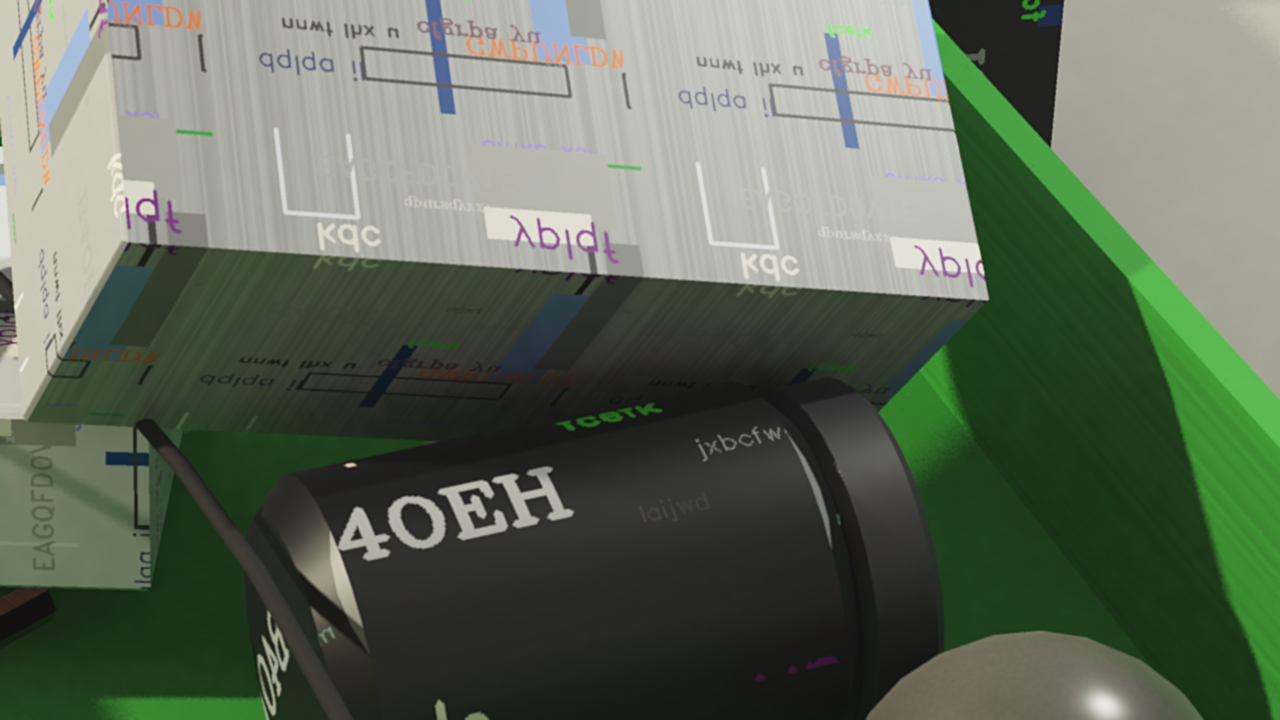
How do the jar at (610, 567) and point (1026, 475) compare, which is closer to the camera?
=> The jar at (610, 567)
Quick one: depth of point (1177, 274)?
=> Roughly 81.6cm
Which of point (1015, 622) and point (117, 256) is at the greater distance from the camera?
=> Point (1015, 622)
